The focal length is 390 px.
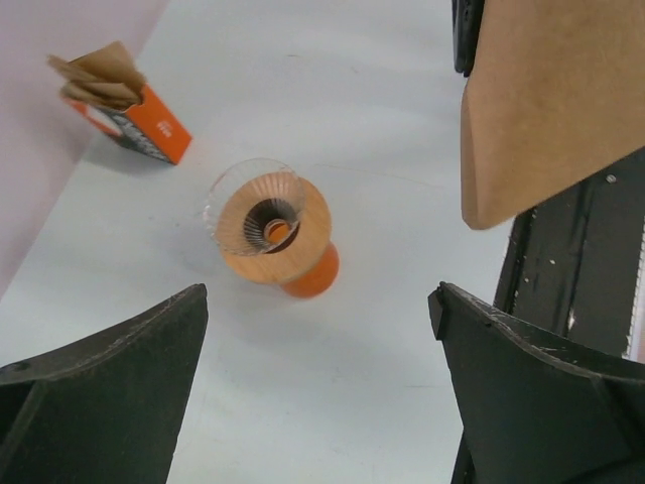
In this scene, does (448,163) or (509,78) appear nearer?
(509,78)

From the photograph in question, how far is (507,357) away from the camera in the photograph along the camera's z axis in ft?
0.30

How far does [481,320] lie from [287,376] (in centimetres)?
41.8

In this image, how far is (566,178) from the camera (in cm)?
12.6

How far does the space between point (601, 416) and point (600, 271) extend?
477mm

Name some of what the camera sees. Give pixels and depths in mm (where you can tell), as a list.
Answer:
- clear ribbed dripper [267, 216]
- orange beaker [314, 275]
- filter [103, 76]: 525 mm

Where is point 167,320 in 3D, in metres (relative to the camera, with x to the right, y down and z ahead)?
(-0.044, 0.021, 0.110)

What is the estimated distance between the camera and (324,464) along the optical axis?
448mm

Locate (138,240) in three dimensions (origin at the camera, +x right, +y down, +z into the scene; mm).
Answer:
(-289, -7, 603)

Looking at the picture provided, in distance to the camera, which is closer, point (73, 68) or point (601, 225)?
point (601, 225)

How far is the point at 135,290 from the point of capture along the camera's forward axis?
57.5 cm

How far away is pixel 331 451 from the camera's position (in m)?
0.45

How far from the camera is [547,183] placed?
0.419 feet

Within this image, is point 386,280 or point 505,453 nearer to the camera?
point 505,453

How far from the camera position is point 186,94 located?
0.69m

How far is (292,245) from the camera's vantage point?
391mm

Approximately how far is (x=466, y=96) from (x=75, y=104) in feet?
2.05

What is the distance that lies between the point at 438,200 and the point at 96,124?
54.0cm
